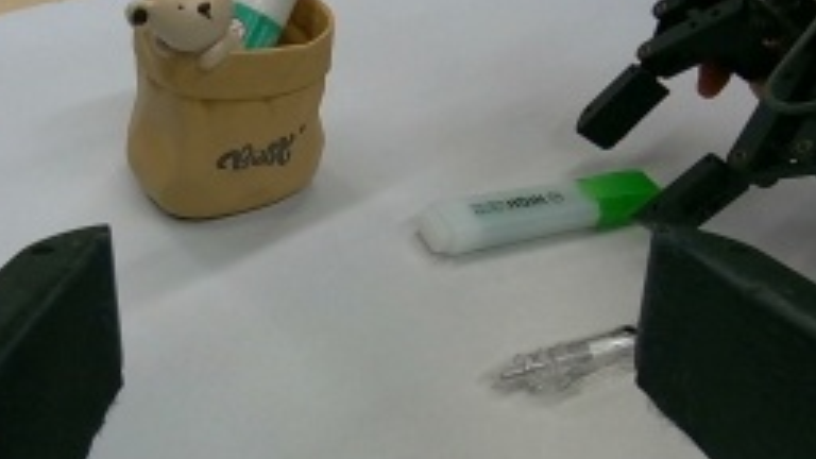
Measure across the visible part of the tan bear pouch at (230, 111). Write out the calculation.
Physical size ≈ 8.1 cm
Edge pixels: (129, 136), (324, 88)
Size in the image = √((324 − 129)² + (136 − 88)²) = 201 px
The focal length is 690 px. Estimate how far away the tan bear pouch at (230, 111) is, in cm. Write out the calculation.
Depth = focal length × physical size ÷ size in the image = 690 × 8.1 ÷ 201 = 27.8 cm
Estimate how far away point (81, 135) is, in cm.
32.6
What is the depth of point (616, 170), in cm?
35.3
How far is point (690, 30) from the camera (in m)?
0.30
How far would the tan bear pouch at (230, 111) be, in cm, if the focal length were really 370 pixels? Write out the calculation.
Depth = focal length × physical size ÷ size in the image = 370 × 8.1 ÷ 201 = 14.9 cm
